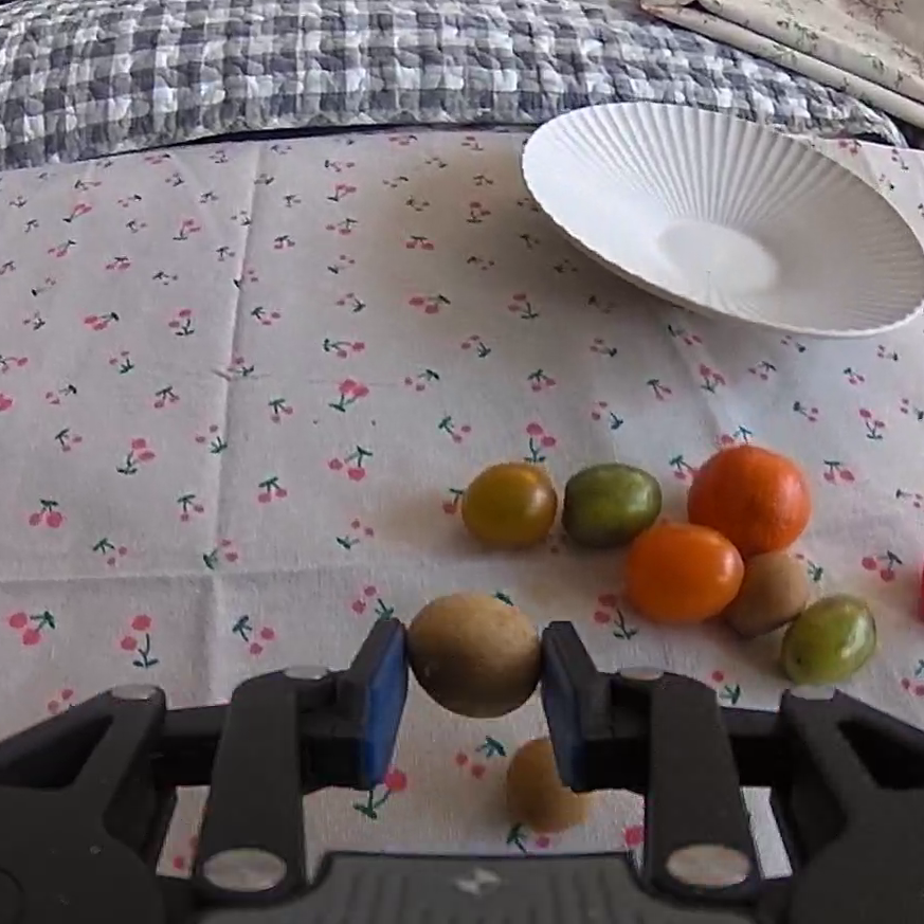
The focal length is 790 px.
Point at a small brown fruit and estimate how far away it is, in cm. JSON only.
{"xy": [471, 646], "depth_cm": 14.2}
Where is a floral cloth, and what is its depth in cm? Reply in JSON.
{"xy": [177, 416], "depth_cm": 29.8}
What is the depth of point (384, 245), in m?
0.383
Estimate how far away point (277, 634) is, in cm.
24.0
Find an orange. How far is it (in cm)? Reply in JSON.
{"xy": [747, 492], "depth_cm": 24.9}
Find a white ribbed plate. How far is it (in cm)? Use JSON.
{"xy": [729, 216], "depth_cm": 41.4}
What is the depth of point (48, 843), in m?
0.058
